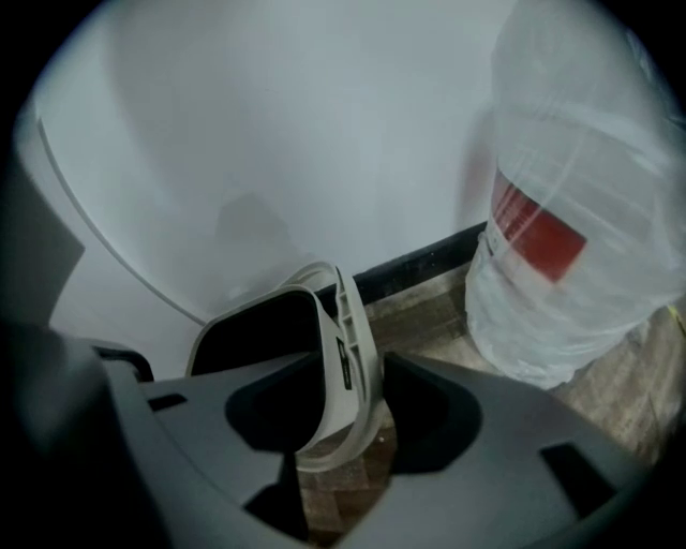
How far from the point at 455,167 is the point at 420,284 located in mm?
236

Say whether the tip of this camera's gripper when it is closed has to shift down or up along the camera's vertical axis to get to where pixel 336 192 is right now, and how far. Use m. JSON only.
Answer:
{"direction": "up", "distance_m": 0.155}

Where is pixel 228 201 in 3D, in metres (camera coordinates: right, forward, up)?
(-0.148, 0.168, 0.091)

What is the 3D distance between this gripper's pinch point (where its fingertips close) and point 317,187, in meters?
0.178

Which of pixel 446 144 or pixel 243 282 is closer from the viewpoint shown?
pixel 446 144

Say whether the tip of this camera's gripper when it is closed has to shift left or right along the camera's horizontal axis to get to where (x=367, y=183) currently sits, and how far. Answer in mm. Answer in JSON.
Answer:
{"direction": "right", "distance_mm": 33}

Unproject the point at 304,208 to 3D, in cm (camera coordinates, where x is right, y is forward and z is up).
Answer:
(-5.4, 19.9, 8.5)

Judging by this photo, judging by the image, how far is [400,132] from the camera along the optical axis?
14.8 centimetres

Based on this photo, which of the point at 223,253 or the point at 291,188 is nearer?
the point at 291,188

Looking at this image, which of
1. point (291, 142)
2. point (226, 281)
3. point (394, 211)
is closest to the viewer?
point (291, 142)

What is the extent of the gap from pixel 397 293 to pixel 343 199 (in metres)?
0.235

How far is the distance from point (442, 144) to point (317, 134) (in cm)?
15.8

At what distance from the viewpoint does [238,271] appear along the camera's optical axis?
24.5 centimetres

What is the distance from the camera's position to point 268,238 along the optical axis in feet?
0.711

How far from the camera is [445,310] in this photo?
0.291 m

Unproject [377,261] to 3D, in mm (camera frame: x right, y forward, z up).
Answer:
(57, 287, 22)

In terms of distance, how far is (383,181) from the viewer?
0.624 feet

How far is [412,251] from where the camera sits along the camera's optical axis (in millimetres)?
285

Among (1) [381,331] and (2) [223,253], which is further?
(1) [381,331]

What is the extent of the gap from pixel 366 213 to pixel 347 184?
49 mm

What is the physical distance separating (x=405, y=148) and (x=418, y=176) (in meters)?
0.043

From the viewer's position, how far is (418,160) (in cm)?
17.4

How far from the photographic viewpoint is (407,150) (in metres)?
0.165

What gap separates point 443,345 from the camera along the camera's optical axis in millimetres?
258

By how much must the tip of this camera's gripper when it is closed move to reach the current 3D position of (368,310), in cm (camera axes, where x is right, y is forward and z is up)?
(5.6, 24.6, -2.9)

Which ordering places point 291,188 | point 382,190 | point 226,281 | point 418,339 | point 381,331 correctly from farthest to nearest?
point 381,331 > point 418,339 > point 226,281 > point 382,190 > point 291,188

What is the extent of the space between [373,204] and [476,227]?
22.7 cm
